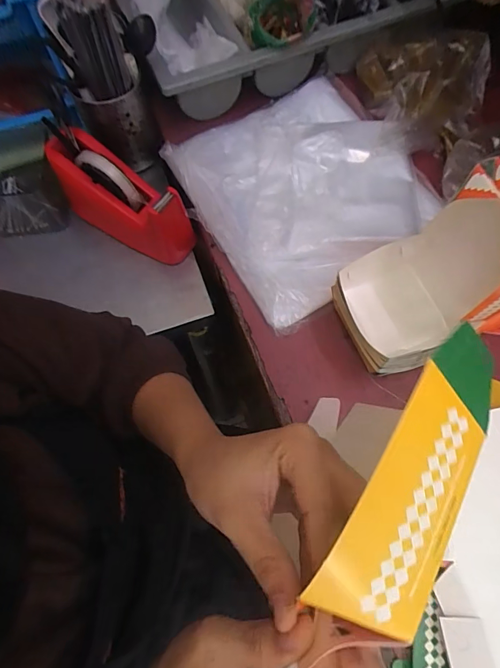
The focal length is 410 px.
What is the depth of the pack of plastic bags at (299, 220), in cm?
55.5
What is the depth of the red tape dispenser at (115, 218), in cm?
54.4
